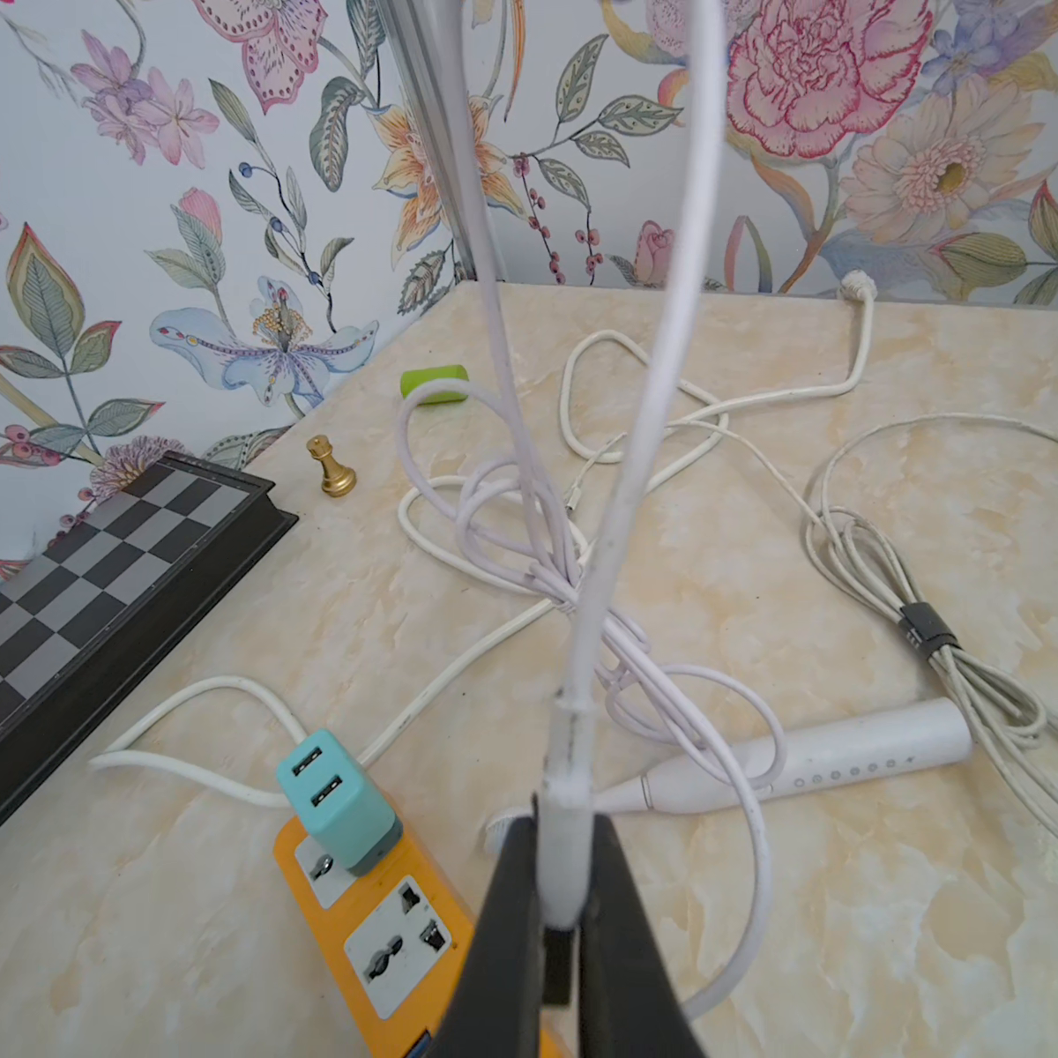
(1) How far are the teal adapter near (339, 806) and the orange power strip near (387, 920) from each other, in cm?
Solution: Best guess: 5.0 cm.
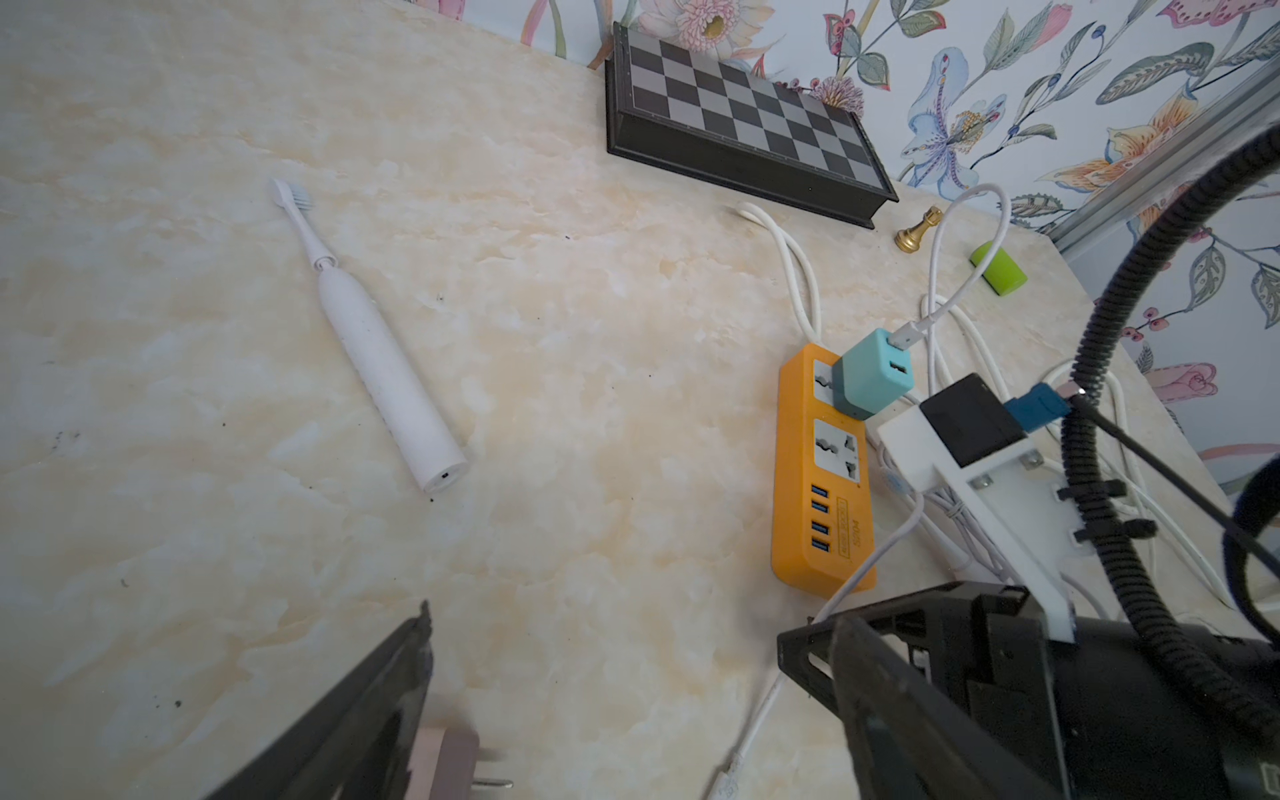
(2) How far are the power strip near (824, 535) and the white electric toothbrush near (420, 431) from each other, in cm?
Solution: Best guess: 22.3 cm.
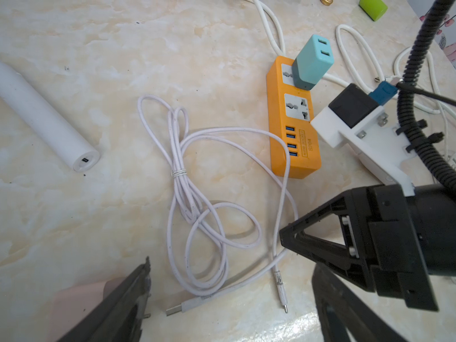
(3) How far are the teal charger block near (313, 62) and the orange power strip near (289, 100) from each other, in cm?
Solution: Best guess: 4.6 cm.
